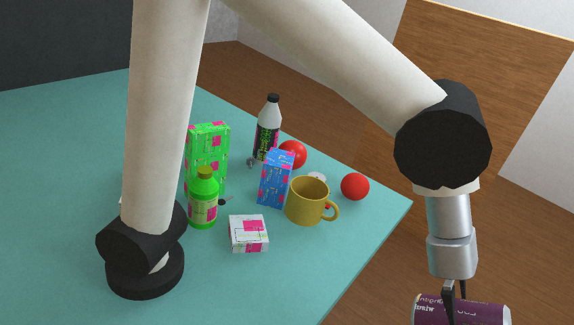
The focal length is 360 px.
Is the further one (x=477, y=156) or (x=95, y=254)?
(x=95, y=254)

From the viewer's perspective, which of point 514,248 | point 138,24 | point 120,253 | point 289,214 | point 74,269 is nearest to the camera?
point 138,24

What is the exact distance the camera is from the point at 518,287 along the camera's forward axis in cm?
194.3

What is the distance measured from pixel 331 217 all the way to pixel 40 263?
0.558m

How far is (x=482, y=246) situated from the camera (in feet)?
7.126

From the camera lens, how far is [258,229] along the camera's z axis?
74.0cm

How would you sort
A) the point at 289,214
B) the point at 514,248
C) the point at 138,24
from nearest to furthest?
the point at 138,24 < the point at 289,214 < the point at 514,248

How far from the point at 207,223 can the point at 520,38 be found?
149.5 cm

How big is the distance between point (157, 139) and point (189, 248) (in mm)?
329

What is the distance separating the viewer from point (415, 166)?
407 mm

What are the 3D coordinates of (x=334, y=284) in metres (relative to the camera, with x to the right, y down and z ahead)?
(0.090, 0.235, 0.693)

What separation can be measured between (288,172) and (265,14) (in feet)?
1.536

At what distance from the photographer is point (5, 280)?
58.4 centimetres

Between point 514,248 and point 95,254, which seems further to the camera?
point 514,248

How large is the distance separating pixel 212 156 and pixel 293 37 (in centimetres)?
45.9

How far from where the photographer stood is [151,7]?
35.2 centimetres

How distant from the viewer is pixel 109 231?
0.532m

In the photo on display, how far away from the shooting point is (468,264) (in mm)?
417

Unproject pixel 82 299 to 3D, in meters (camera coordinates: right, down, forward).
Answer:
(-0.329, 0.221, 0.581)

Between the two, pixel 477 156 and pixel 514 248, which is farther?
pixel 514 248

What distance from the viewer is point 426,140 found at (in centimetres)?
38.8

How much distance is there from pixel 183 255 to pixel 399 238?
170.0cm

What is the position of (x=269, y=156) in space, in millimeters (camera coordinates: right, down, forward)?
(-40, -14, 810)
